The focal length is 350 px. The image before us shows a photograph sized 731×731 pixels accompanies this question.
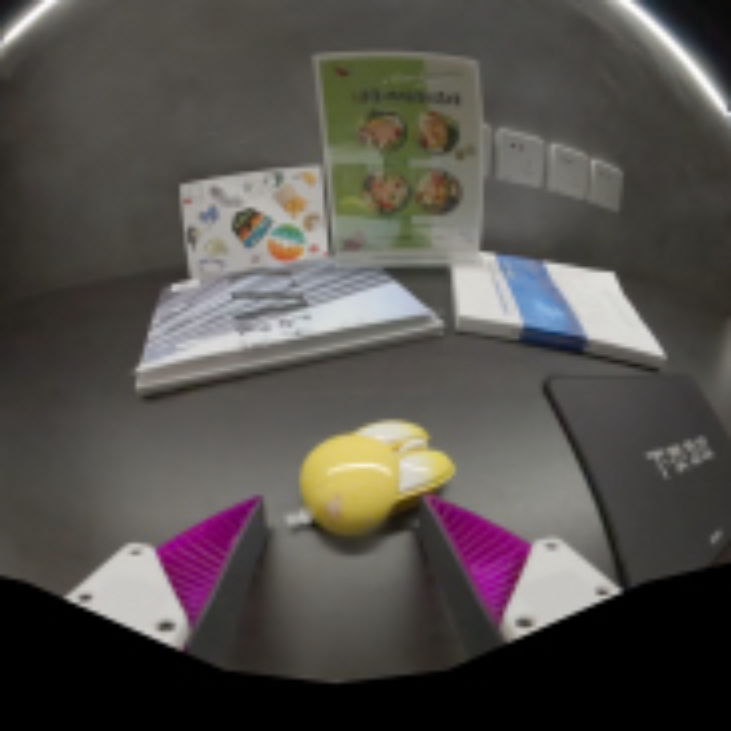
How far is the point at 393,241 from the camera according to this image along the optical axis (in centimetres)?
46.4

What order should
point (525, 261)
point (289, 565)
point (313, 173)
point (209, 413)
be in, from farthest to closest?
point (525, 261) → point (313, 173) → point (209, 413) → point (289, 565)

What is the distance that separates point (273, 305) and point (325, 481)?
254 millimetres

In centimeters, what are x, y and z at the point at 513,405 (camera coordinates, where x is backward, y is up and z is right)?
(-27.9, -3.4, 12.7)

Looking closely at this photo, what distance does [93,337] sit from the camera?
34.7 centimetres

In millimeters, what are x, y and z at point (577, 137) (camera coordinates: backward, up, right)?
(-421, 397, 386)

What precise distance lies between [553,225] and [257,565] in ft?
2.130

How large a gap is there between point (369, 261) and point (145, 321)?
0.314 metres

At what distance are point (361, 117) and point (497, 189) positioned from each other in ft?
0.839

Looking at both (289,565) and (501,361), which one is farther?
(501,361)

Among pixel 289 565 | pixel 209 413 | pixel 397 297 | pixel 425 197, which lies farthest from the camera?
pixel 425 197

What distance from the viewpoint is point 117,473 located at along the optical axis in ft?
0.658

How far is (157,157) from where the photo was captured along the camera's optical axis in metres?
0.408

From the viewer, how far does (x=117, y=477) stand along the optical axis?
0.650 ft

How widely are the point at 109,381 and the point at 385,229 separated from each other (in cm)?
38.9

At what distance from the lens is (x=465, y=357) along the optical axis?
1.091ft

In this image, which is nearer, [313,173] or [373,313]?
[373,313]

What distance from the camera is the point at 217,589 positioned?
8.1cm

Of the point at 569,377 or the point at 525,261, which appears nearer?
the point at 569,377

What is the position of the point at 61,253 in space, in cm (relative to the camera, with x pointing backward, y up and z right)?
(-46.0, 22.5, -59.2)

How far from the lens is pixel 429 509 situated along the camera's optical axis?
0.153 m

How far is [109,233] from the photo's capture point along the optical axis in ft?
1.522

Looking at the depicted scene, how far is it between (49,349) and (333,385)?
401mm
